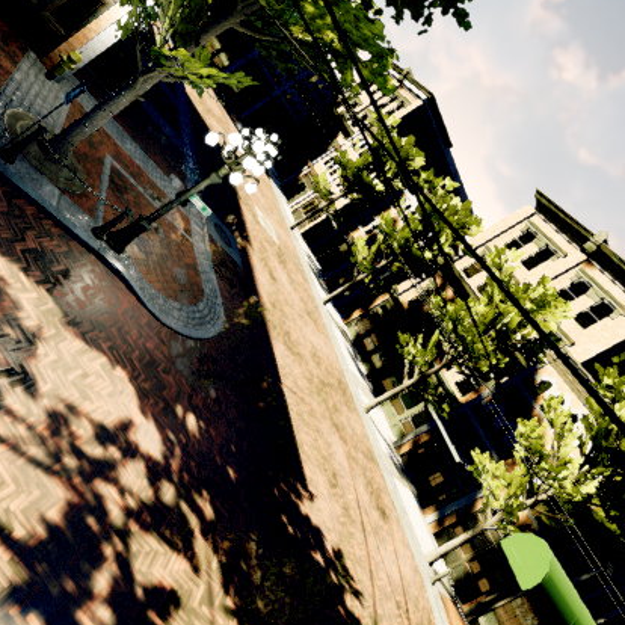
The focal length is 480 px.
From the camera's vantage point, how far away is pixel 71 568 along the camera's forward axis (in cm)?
555

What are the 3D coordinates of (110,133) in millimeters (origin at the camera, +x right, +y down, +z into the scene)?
(-5425, -4866, 13214)

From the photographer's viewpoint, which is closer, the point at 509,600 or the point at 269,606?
the point at 269,606

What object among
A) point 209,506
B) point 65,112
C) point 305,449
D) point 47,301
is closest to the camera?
point 47,301

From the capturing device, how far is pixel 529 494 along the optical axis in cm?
2062

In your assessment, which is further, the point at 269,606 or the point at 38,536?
the point at 269,606

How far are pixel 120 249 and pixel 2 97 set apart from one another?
11.4 feet

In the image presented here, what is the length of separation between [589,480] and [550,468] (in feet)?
4.83

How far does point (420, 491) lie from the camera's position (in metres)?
24.3

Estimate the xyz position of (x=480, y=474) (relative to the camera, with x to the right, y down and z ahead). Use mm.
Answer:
(6575, 6273, 18667)

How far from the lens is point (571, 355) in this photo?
73.5 feet

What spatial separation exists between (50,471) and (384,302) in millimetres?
26841

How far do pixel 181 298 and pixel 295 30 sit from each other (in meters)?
6.41

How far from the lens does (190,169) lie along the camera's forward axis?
18.6 meters

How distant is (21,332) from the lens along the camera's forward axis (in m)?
6.74

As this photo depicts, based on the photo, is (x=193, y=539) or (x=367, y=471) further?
(x=367, y=471)

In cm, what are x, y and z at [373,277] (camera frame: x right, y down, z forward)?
(423, -244, 3251)

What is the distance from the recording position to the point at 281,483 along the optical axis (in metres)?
11.4

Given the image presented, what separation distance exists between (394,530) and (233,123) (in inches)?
1283

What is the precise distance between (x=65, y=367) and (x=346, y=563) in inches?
340

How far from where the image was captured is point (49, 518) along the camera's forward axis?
18.5 feet

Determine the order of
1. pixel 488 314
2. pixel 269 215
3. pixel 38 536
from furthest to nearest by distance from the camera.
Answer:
1. pixel 269 215
2. pixel 488 314
3. pixel 38 536

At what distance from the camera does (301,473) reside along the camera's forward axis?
41.7ft
